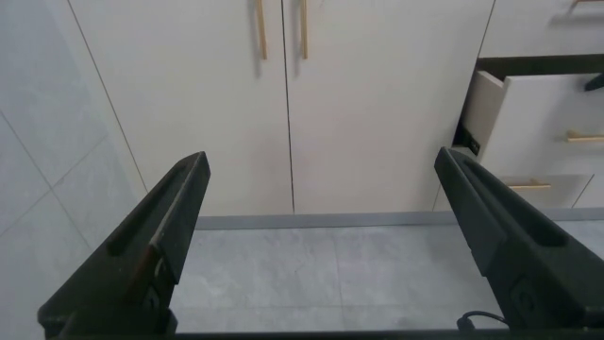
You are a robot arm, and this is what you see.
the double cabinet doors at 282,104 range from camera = 71 cm
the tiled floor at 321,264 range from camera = 92 cm
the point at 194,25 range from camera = 60 cm
